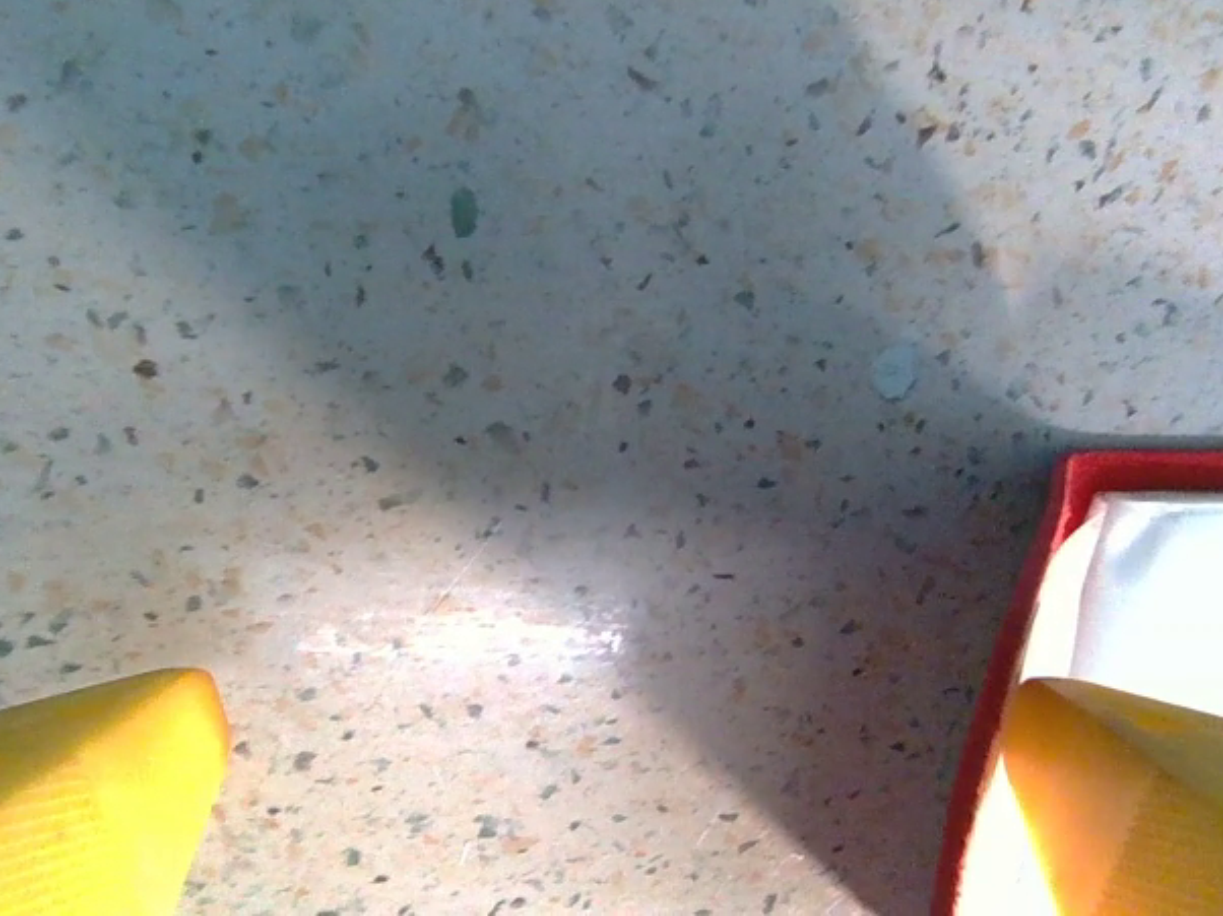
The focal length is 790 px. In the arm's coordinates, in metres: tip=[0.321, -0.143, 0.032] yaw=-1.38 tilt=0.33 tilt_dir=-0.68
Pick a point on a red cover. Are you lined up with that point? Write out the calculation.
Red cover: pixel (1091, 474)
Where the gripper would land: (574, 629)
Gap right in the picture ≈ 0.084 m
Gap up in the picture ≈ 0.017 m
Picture right, in the arm's axes = (cos(yaw), sin(yaw)) = (cos(-1.38), sin(-1.38)) = (0.190, -0.982)
Picture up, in the arm's axes = (-sin(yaw), cos(yaw)) = (0.982, 0.190)
Move = gap right × picture right + gap up × picture up = 0.084 × (0.190, -0.982) + 0.017 × (0.982, 0.190) = (0.033, -0.079) m
Target = tip + move = (0.321, -0.143) + (0.033, -0.079) = (0.354, -0.222) m
Length of the move = √(0.033² + (-0.079)²) = 0.086 m
Lined up (within 0.02 m)? 0.086 ≥ 0.02, so no
